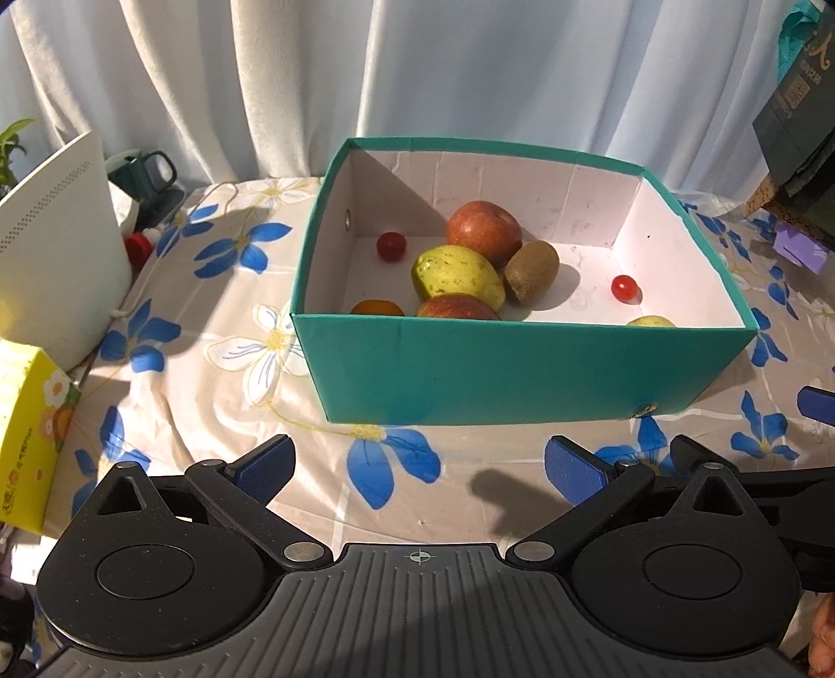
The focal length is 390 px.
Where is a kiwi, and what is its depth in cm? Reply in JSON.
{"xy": [532, 271], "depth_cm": 29.5}
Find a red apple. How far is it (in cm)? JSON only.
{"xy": [483, 226], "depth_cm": 30.3}
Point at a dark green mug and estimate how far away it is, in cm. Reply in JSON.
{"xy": [149, 175], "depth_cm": 39.2}
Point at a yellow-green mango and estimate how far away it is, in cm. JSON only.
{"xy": [456, 275], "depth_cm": 26.7}
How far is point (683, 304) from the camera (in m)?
0.269
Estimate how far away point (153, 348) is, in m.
0.282
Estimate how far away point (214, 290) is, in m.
0.328
